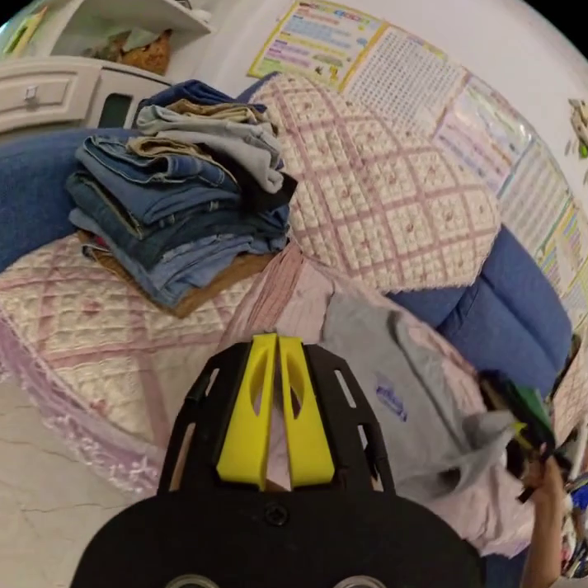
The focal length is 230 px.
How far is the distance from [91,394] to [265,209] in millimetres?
1356

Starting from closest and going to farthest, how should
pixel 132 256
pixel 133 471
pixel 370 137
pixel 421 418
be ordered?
1. pixel 133 471
2. pixel 132 256
3. pixel 421 418
4. pixel 370 137

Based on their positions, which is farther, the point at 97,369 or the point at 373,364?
the point at 373,364

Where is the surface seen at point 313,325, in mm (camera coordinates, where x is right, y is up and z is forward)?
(132, -202, 1501)

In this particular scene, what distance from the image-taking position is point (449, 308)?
2245mm

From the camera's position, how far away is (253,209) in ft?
4.426

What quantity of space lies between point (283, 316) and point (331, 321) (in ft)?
1.201

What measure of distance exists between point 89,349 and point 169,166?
801 millimetres

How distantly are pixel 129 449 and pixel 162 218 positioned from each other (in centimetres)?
91.2

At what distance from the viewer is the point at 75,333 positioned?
0.724 metres

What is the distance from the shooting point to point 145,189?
769 millimetres

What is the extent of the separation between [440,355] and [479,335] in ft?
2.150

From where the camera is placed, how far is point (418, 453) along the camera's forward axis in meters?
1.009

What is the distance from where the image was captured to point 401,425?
3.732ft

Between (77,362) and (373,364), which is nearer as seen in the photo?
(77,362)

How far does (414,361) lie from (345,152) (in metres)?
1.899

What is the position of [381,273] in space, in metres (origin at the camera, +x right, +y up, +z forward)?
(0.811, 0.208, 2.093)

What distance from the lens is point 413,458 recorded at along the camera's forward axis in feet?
3.179

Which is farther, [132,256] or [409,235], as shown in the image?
[409,235]

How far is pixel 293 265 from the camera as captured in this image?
1.922 meters

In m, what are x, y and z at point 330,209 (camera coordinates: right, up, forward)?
(0.320, 0.751, 1.990)

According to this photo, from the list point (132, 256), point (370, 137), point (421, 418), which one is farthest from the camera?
point (370, 137)

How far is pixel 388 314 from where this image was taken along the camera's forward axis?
1992mm
